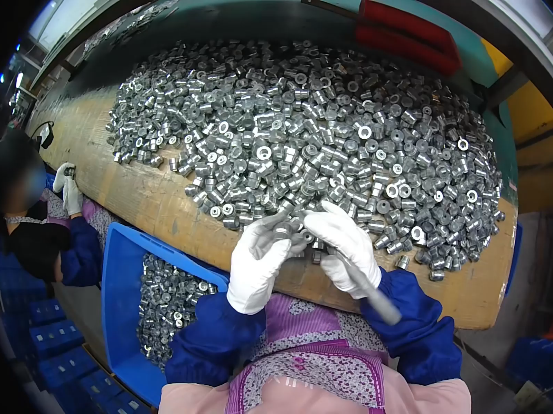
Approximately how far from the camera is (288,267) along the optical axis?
1.139 feet

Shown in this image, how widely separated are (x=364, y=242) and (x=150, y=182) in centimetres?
44.3

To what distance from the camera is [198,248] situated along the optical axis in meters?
0.376

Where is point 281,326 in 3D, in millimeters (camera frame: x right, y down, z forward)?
(6, 240, 378)

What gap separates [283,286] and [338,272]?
0.524 feet

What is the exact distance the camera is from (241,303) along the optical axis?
24.6cm

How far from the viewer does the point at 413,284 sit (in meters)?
0.255

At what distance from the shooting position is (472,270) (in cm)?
29.0

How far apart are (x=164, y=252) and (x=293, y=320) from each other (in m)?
0.293

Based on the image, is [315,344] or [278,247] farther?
[315,344]

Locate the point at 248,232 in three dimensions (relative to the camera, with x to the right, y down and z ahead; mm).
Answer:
(-35, 31, 260)

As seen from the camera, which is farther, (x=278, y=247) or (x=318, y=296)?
(x=318, y=296)

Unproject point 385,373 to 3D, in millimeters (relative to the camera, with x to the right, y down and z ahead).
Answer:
(156, 251, 211)

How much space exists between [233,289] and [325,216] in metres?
0.149

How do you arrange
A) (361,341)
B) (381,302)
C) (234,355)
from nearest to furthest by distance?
1. (381,302)
2. (234,355)
3. (361,341)

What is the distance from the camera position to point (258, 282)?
0.240m

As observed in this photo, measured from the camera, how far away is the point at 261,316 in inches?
11.73

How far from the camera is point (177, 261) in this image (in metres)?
0.371

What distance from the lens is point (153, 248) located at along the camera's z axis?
1.243 feet

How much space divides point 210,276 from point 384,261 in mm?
312

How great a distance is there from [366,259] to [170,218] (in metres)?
0.364

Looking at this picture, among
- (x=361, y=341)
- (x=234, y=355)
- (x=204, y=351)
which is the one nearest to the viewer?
(x=204, y=351)
